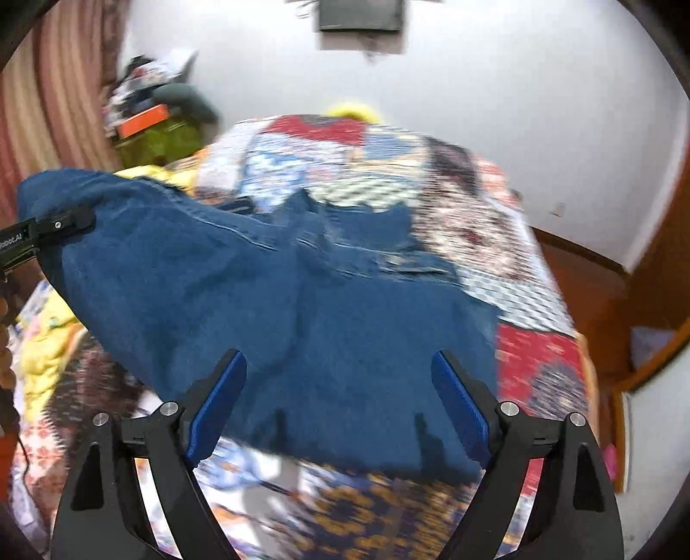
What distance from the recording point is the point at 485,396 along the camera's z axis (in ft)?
0.246

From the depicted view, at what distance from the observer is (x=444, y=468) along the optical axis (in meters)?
0.164

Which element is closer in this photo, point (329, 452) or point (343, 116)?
point (329, 452)

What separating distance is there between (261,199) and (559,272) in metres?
1.593

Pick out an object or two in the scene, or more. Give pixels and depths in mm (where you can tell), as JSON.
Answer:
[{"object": "denim jacket", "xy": [302, 301]}, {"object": "patchwork bed", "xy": [539, 358], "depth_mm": 242}]

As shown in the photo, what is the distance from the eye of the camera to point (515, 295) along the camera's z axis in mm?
332

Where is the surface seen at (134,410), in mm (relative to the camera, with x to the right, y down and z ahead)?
(-199, 122, 182)

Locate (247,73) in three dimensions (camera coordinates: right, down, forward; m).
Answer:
(-0.493, -1.172, 1.043)

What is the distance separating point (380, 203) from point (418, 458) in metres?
0.379

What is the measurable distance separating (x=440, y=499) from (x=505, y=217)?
565 mm

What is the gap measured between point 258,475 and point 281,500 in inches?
1.06

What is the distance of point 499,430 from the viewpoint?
0.198 feet

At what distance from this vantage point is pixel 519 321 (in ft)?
0.957

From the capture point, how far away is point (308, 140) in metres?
0.559

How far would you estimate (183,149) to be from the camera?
119.9 cm

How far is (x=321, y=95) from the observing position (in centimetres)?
110.2

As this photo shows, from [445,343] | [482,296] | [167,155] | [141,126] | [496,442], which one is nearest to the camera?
[496,442]

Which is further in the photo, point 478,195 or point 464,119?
point 464,119
